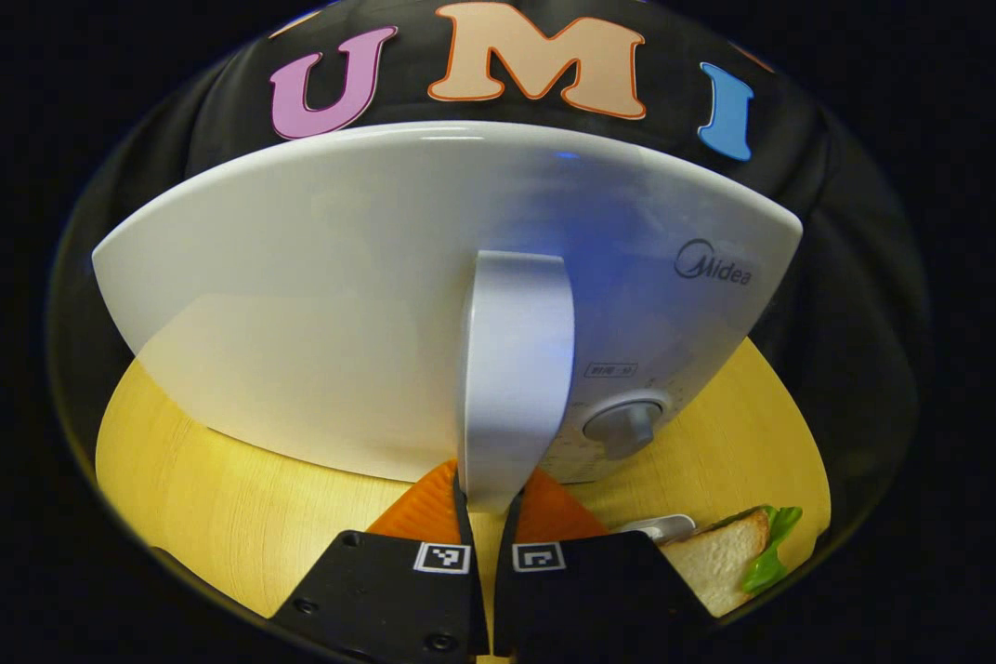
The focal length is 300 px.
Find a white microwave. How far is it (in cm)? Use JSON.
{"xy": [313, 306], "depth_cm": 7.6}
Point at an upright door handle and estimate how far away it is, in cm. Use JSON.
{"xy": [516, 353], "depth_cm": 5.4}
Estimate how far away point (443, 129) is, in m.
0.044
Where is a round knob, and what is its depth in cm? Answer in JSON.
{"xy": [628, 428], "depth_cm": 10.6}
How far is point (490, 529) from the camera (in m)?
0.175
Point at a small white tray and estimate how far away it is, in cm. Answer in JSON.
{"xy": [661, 525], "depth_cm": 15.3}
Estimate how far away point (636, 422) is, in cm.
10.3
